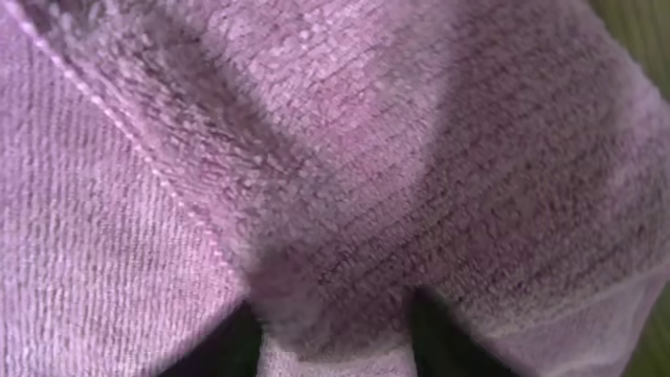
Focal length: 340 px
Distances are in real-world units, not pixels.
Euclidean distance pixel [211, 269] to pixel [382, 168] = 0.058 m
line length pixel [204, 90] to pixel [106, 200] = 0.040 m
pixel [330, 117] depth value = 0.092 m
depth at pixel [251, 148] = 0.090 m
pixel [211, 269] camera distance = 0.099 m
